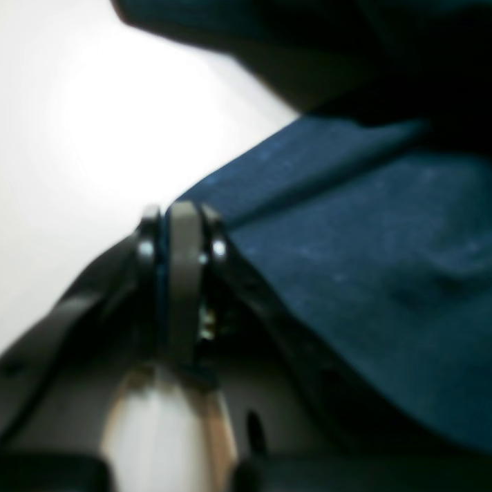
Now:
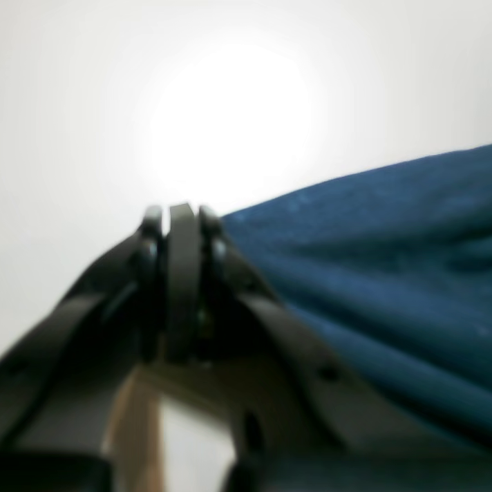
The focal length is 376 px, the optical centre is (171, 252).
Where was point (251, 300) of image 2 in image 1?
on the gripper
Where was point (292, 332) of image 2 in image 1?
on the gripper
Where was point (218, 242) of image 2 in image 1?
on the gripper
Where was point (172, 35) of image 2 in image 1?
out of view
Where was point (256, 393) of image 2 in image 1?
on the gripper
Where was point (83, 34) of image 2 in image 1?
out of view
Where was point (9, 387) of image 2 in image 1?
on the gripper
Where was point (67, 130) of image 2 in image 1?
out of view
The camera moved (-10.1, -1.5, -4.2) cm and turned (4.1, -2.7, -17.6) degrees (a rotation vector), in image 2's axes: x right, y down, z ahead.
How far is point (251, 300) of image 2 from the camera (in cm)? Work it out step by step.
Same point in image 1: it moves with the camera, so can't triangulate
Estimated depth ~ 8.1 cm
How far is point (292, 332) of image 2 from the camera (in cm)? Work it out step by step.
Same point in image 1: it moves with the camera, so can't triangulate
Estimated depth ~ 7.3 cm
